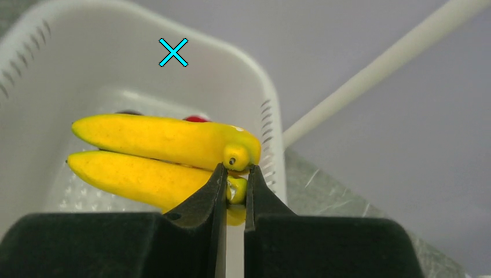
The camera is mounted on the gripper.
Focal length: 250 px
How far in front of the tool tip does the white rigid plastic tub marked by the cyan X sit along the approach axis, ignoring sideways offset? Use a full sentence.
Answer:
The white rigid plastic tub marked by the cyan X lies ahead of the gripper tips, along the gripper axis, by 241 mm.
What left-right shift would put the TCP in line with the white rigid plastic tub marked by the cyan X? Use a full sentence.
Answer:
The TCP must translate sideways to align with the white rigid plastic tub marked by the cyan X, by 104 mm to the left.
